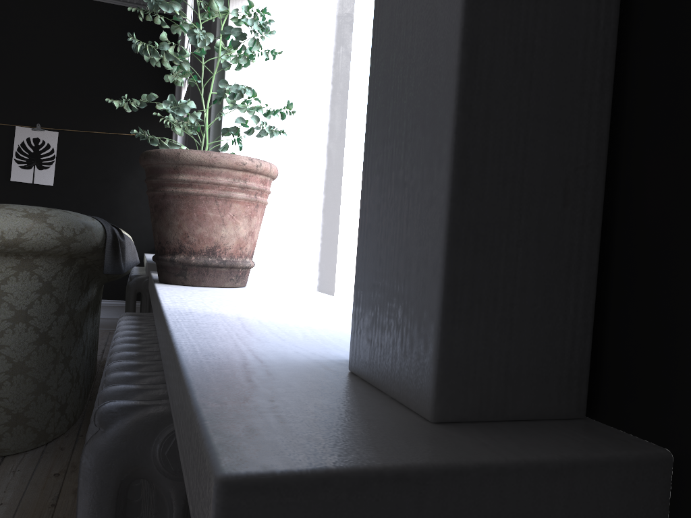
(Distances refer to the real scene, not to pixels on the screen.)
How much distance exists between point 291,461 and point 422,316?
0.16 meters

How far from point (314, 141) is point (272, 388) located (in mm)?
1722

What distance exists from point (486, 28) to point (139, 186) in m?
6.68

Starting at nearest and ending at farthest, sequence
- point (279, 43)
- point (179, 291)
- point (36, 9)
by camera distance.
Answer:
point (179, 291) < point (279, 43) < point (36, 9)

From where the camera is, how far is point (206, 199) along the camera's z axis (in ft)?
4.94

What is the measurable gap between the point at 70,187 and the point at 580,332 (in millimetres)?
6770

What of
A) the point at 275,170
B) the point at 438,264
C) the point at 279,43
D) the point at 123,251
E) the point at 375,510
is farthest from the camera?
the point at 123,251

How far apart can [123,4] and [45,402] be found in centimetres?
510

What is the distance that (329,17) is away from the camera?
6.93ft

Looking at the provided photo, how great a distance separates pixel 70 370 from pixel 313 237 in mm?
1721

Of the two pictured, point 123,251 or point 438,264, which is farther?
point 123,251

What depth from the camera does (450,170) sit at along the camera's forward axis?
16.3 inches

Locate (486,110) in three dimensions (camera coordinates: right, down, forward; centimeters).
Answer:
(10, -11, 42)

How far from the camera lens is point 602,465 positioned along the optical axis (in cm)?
37

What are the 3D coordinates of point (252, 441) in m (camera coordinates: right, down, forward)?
(-0.05, 0.10, 0.35)

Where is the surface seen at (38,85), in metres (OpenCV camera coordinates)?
(-3.20, -1.93, 6.24)

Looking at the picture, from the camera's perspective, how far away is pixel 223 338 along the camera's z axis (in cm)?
73

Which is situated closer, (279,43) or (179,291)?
(179,291)

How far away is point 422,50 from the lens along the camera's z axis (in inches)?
18.3

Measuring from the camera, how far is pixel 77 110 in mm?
6377

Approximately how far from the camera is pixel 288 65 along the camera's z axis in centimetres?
207

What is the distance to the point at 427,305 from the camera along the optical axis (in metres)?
0.43
